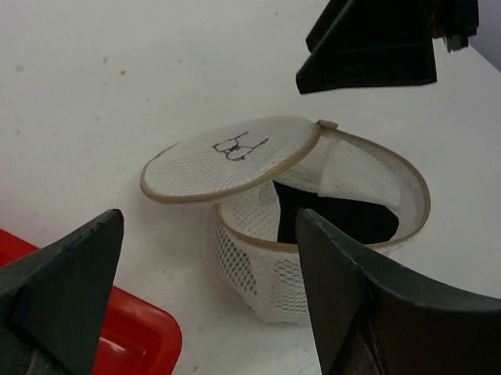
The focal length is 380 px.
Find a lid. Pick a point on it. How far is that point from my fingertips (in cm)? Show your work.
Where the fingertips would meet: pixel (214, 216), depth ≈ 14.8 cm
Lid: pixel (220, 162), depth ≈ 30.6 cm
Ahead = object depth − fingertip depth = 30.6 − 14.8 = 15.8 cm
Right of the fingertips ≈ -0.4 cm
Down from the fingertips ≈ -1.7 cm
Total distance = √(ahead² + right² + down²) = √(15.8² + (-0.4)² + (-1.7)²) = 15.9 cm
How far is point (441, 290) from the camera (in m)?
0.07
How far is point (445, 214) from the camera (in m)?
0.43
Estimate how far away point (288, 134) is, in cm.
31.3
